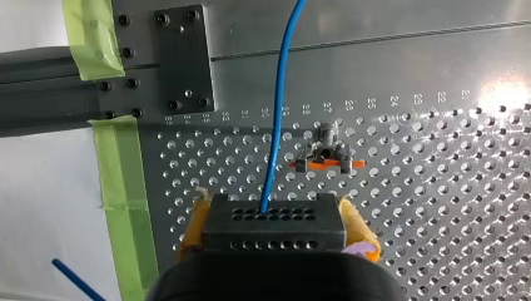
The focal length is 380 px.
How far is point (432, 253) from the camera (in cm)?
36.3
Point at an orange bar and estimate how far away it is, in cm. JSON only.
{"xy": [326, 164], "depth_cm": 20.6}
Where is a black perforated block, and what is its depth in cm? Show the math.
Position in the image: (273, 226)
Endpoints: (206, 222), (341, 222)
Size in pixels = 341 − 206 = 135 px
Physical size ≈ 3.9 cm
Depth = focal length × physical size ÷ size in pixels = 380 × 3.9 ÷ 135 = 11.0 cm
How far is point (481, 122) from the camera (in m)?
0.336
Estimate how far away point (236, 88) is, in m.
0.365
